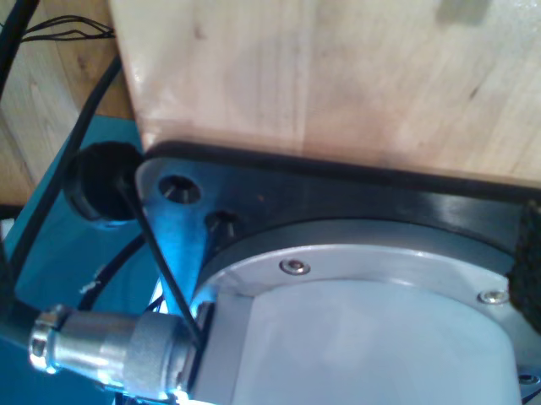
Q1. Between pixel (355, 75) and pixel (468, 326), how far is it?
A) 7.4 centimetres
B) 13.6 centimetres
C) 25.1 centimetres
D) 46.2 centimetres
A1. A

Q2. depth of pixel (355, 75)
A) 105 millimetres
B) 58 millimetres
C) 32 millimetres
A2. A

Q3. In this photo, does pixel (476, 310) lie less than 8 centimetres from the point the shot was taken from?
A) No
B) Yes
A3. A

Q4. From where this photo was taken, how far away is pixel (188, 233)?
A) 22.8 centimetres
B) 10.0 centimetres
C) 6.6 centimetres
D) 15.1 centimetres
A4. D

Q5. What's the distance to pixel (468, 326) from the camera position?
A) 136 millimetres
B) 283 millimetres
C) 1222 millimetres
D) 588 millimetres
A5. A

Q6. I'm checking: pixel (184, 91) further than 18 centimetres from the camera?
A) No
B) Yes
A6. A

